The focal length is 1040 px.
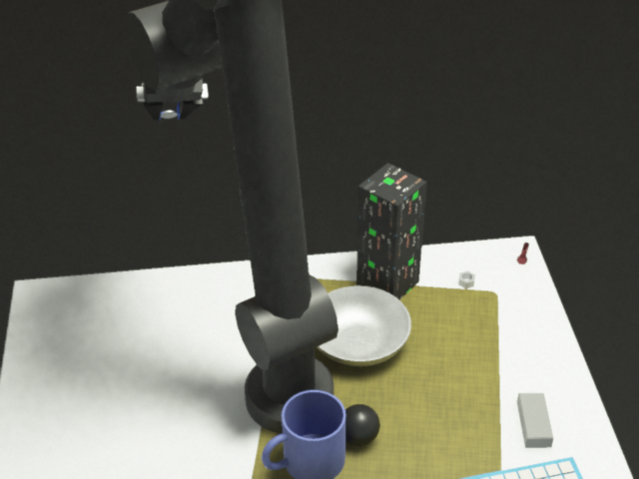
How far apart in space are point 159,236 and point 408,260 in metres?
1.369

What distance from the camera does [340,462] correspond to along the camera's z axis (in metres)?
1.392

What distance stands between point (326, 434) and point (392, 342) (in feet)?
0.643

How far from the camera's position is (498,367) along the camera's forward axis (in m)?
1.541

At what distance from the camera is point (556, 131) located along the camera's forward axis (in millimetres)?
3195

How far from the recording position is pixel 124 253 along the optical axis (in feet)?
9.180

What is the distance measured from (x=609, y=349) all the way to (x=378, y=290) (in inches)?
44.17

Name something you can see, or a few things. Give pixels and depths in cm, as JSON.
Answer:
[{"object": "ball", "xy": [361, 424], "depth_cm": 140.1}, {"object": "box", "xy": [390, 231], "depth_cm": 154.0}]

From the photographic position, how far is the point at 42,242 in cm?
283.4

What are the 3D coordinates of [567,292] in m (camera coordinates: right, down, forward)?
(0.636, 0.137, 2.671)

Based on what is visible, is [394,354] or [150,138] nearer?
[394,354]

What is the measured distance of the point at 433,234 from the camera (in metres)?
2.846

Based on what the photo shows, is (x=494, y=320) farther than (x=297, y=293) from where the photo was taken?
Yes

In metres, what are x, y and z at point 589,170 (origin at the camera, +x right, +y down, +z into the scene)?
(0.791, -0.203, 3.050)

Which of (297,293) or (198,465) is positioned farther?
(198,465)

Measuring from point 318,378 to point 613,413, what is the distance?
1.139 m

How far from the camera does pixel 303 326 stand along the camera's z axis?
134.9 centimetres

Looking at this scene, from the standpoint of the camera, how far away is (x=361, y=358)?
1551mm
